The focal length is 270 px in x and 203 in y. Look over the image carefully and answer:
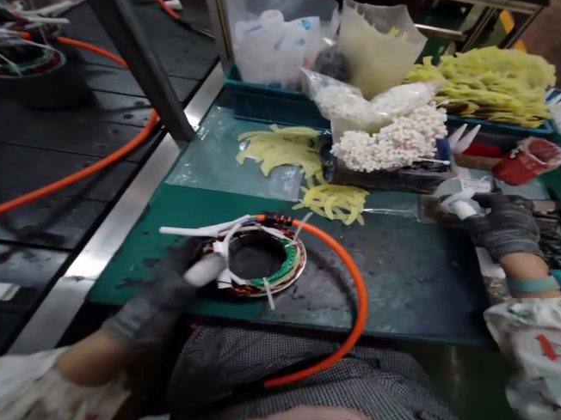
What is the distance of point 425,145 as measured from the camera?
338mm

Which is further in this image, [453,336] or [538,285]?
[453,336]

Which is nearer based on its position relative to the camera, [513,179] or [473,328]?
[473,328]

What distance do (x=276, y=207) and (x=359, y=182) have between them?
0.14 metres

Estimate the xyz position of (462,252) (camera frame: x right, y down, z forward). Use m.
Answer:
(0.281, 0.087, 0.378)

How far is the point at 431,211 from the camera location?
414 millimetres

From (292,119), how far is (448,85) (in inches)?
10.38

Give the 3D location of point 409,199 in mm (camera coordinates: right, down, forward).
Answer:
(218, -24, 430)

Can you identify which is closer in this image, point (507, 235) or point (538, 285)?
point (538, 285)

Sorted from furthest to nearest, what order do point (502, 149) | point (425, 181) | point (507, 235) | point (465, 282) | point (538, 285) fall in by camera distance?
1. point (502, 149)
2. point (425, 181)
3. point (465, 282)
4. point (507, 235)
5. point (538, 285)

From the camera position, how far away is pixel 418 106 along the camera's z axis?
338 millimetres

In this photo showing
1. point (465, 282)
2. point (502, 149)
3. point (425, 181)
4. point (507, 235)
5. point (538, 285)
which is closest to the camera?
point (538, 285)

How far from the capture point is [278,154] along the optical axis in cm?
47.9

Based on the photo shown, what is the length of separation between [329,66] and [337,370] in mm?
582

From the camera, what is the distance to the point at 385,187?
17.08 inches

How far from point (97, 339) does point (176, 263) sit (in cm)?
10.1

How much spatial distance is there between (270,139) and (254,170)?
88 mm

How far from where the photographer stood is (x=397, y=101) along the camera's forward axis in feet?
1.08

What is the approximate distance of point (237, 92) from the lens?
47.9 centimetres

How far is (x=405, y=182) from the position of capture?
1.385 feet

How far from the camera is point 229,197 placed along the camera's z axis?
43.4 centimetres

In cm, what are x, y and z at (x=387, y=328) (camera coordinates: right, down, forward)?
(13.5, 19.9, 31.3)

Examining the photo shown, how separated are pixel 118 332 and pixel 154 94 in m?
0.38
